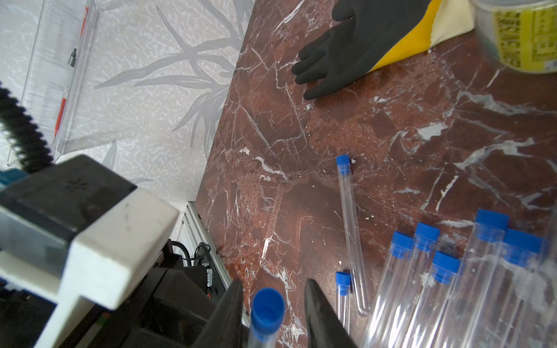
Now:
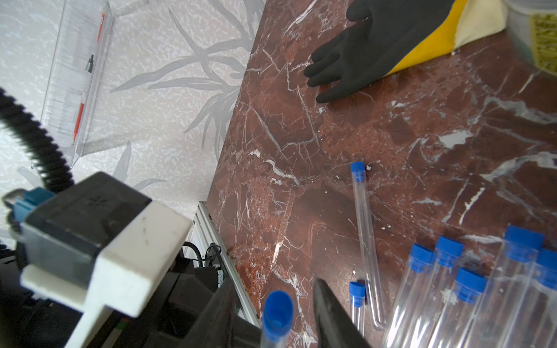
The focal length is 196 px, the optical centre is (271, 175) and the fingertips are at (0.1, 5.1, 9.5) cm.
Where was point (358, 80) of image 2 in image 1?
[343, 77]
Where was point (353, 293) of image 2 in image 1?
[339, 282]
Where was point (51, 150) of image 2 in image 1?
[30, 130]
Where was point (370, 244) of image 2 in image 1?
[355, 235]
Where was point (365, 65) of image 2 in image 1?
[349, 62]
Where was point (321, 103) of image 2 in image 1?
[309, 99]
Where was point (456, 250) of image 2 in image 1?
[433, 234]
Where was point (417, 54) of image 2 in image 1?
[397, 51]
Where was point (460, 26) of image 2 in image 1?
[435, 25]
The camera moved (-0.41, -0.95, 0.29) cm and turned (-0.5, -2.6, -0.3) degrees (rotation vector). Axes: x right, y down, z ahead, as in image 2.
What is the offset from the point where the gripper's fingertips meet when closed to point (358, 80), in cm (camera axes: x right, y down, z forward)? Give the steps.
Match in image 1: (343, 77)
Lens distortion: small
Corrected for the turn = (343, 77) rotated by (0.5, 2.6, 0.3) degrees = (354, 73)
Parallax in y = 73 - 80 = -7 px, too small to triangulate
Depth ~ 23.5 cm
Right of the camera ~ 10.4 cm
Down from the camera ~ -10.6 cm
From the fingertips = (right, down, depth) - fingertips = (10.4, -10.6, 23.5) - (0.1, 5.1, 9.5) = (10.3, -15.7, 14.0) cm
Would the fingertips close on that exact spot? no
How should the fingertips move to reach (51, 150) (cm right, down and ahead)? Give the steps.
Match in image 1: (30, 130)
Lens distortion: small
Corrected for the turn = (30, 130) rotated by (0.5, 2.6, 0.3) degrees = (51, 129)
Parallax in y = 129 - 150 = -21 px
Pixels from centre = 129 - 175 = -46 px
Depth = (focal length * move down - pixels from centre * move ahead) / parallax = (196 * (-0.95) - (-46) * 0.29) / (-21) = (-186.2 - (-13.34)) / (-21) = -172.86 / (-21) = 8.2 cm
Right of the camera = (x - centre x) * depth / focal length = (51 - 271) * 8.2 / 196 = -9.2 cm
Down from the camera = (y - centre y) * depth / focal length = (150 - 175) * 8.2 / 196 = -1.0 cm
From the fingertips = (right, down, depth) - fingertips = (-9.2, -1.0, 8.2) - (0.1, 5.1, 9.5) = (-9.3, -6.1, -1.3) cm
Would the fingertips close on that exact spot? no
